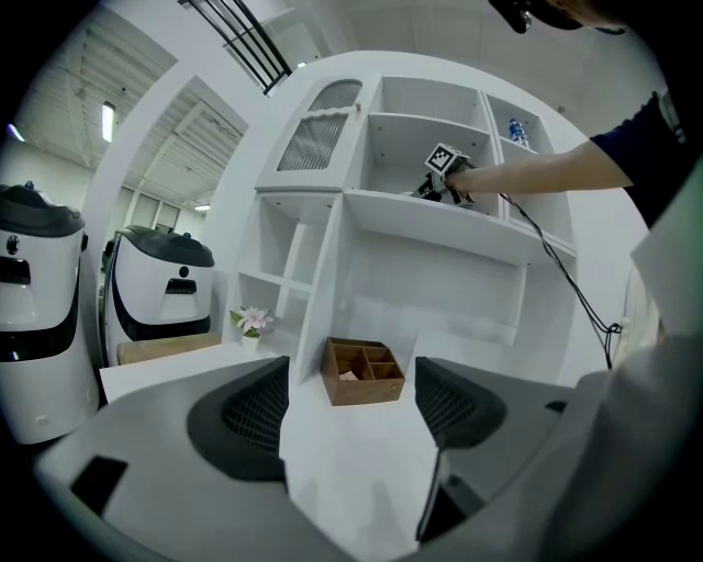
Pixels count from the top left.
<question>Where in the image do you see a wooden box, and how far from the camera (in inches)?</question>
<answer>(363, 372), 16.5 inches</answer>
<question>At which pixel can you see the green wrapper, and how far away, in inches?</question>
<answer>The camera can't see the green wrapper from here.</answer>
